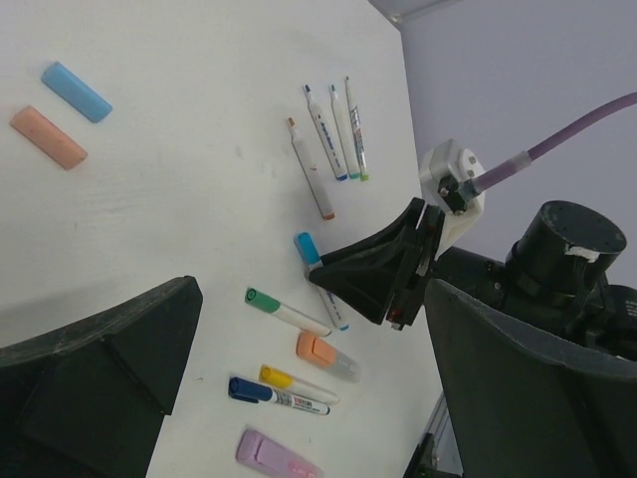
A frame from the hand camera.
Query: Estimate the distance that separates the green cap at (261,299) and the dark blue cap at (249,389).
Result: 6.7 centimetres
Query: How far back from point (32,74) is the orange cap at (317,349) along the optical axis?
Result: 17.3 centimetres
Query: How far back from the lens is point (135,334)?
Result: 10.2 centimetres
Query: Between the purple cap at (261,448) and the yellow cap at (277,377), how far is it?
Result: 5.3 centimetres
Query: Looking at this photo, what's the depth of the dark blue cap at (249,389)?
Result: 28.3 centimetres
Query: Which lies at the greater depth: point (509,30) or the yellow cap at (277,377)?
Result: point (509,30)
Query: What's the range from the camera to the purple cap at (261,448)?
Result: 27.9 centimetres
